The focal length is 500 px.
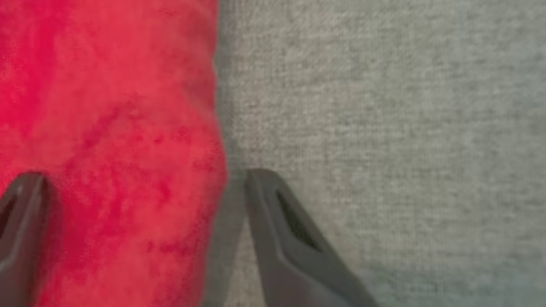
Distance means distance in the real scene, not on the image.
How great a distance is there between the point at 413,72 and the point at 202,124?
0.039 meters

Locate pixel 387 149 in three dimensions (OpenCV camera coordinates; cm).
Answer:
(2.0, -0.1, 10.0)

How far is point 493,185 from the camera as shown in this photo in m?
0.098

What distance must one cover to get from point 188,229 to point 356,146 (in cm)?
3.5

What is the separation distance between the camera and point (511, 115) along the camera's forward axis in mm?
99

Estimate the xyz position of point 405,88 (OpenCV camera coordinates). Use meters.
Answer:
(0.023, -0.012, 0.102)

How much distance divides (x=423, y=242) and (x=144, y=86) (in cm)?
5.6

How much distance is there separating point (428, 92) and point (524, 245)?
0.029 m

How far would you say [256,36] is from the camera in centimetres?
10.7

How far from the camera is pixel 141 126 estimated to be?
9.4 centimetres

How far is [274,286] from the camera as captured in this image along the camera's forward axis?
0.294 feet

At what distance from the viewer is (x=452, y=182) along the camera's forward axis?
9.8 cm

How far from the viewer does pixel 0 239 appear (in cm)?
7.9

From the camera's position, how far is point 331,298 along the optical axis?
0.080m

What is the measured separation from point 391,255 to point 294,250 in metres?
0.020

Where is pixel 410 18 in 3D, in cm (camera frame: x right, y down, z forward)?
(2.5, -2.5, 10.4)

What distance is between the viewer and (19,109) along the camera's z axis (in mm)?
108

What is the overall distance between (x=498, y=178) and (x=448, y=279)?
0.062 feet
